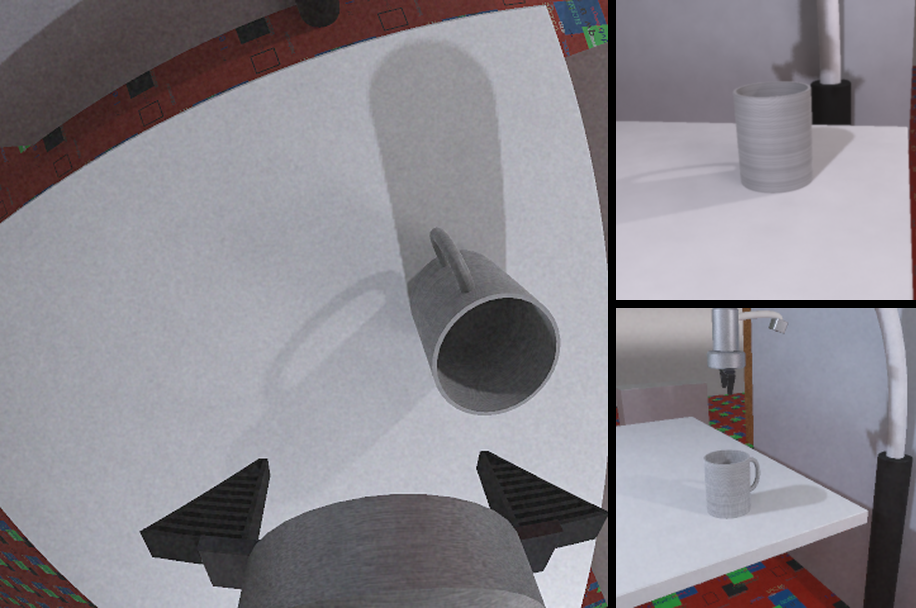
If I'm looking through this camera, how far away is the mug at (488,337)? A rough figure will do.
0.34 m

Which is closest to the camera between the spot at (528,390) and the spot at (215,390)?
the spot at (528,390)

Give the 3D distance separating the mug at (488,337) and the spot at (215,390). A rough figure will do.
0.27 m

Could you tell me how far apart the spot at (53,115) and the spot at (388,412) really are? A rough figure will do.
1.00 m

